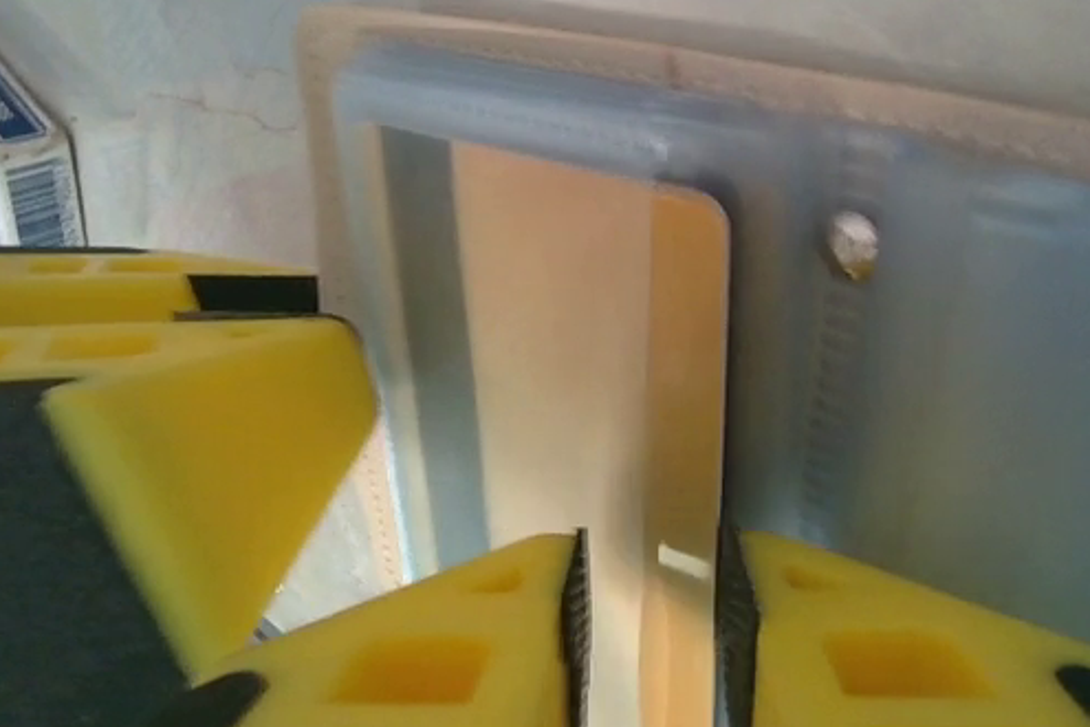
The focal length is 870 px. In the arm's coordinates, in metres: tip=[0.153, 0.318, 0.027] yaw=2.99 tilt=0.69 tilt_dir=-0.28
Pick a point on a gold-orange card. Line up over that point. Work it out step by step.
Gold-orange card: pixel (549, 382)
Spot straight below the gripper: (678, 555)
Error right in the picture ≈ -0.020 m
Error up in the picture ≈ 0.014 m
Picture right, in the arm's axes = (cos(yaw), sin(yaw)) = (cos(2.99), sin(2.99)) = (-0.989, 0.151)
Picture up, in the arm's axes = (-sin(yaw), cos(yaw)) = (-0.151, -0.989)
Move = error right · picture right + error up · picture up = -0.020 · (-0.989, 0.151) + 0.014 · (-0.151, -0.989) = (0.018, -0.017) m
Goal = tip + move = (0.153, 0.318) + (0.018, -0.017) = (0.171, 0.301) m
Distance to move = √(0.018² + (-0.017)²) = 0.025 m
Lined up before moving (within 0.02 m)? 0.025 ≥ 0.02, so no
